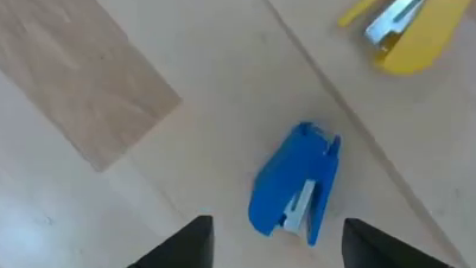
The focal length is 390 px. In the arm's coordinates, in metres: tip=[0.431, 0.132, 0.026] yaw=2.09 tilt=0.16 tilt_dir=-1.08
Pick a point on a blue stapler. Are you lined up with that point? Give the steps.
Blue stapler: pixel (296, 177)
Going straight down, the gripper lands at: (285, 201)
Offset right in the picture: about 0.003 m
Offset up in the picture: about 0.009 m
Picture right, in the arm's axes = (cos(yaw), sin(yaw)) = (cos(2.09), sin(2.09)) = (-0.496, 0.868)
Picture up, in the arm's axes = (-sin(yaw), cos(yaw)) = (-0.868, -0.496)
Move = offset right * picture right + offset up * picture up = 0.003 * (-0.496, 0.868) + 0.009 * (-0.868, -0.496) = (-0.009, -0.002) m
Goal = tip + move = (0.431, 0.132) + (-0.009, -0.002) = (0.422, 0.130) m
Length of the move = sqrt((-0.009)^2 + (-0.002)^2) = 0.009 m
Lined up (within 0.02 m)? 0.009 < 0.02, so yes
